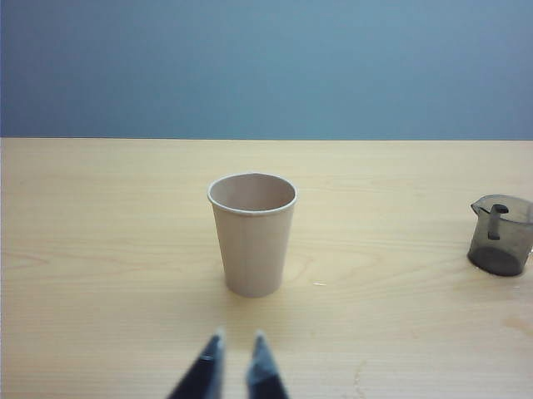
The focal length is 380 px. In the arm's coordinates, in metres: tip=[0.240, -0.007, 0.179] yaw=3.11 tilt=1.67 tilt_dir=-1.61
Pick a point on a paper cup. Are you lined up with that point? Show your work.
Paper cup: pixel (253, 233)
Spot straight below the gripper: below the image
Gap right in the image ≈ -0.010 m
Gap up in the image ≈ 0.188 m
Image right, in the arm's axes = (cos(yaw), sin(yaw)) = (cos(3.11), sin(3.11)) = (-1.000, 0.032)
Image up, in the arm's axes = (-sin(yaw), cos(yaw)) = (-0.032, -1.000)
Move = gap right × image right + gap up × image up = -0.010 × (-1.000, 0.032) + 0.188 × (-0.032, -1.000) = (0.004, -0.188) m
Target = tip + move = (0.240, -0.007) + (0.004, -0.188) = (0.244, -0.195) m
Distance to move = √(0.004² + (-0.188)²) = 0.188 m
Lined up (within 0.02 m)? 0.188 ≥ 0.02, so no
